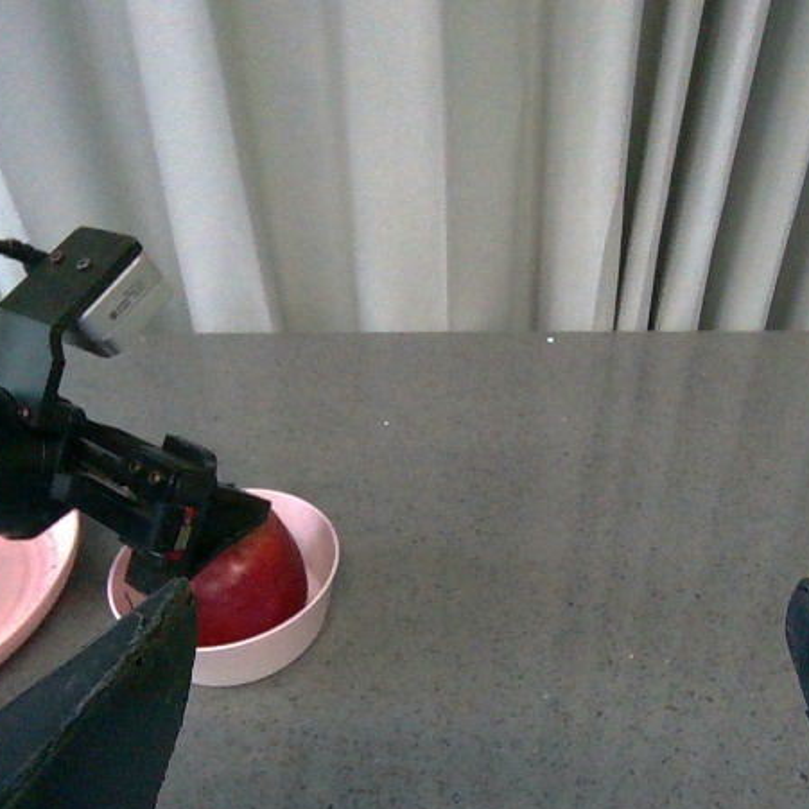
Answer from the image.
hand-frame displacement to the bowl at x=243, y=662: Left by 4.1 inches, down by 8.1 inches, forward by 6.9 inches
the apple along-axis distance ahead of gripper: 7.5 inches
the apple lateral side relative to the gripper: Left
